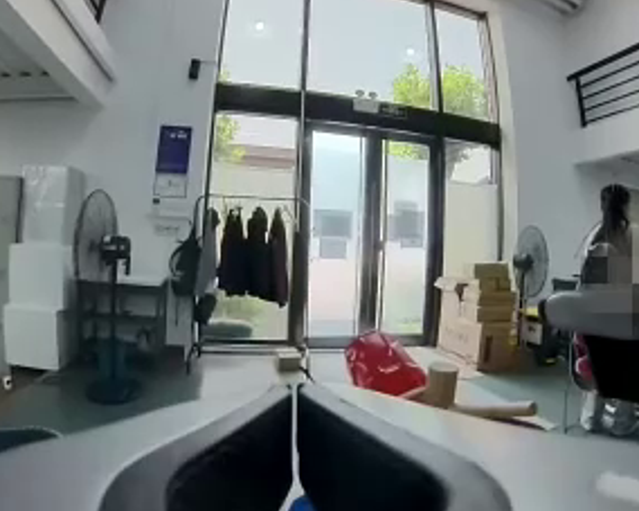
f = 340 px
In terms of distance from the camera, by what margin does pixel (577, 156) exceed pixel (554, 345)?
2.8 ft
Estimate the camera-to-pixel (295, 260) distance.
11.1 ft
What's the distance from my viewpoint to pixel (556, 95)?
12.8 ft
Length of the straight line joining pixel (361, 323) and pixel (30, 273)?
10.1 ft
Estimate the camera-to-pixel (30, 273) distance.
7.0 ft
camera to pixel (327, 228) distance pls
11.5 ft
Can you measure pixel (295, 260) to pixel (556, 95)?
13.8 ft
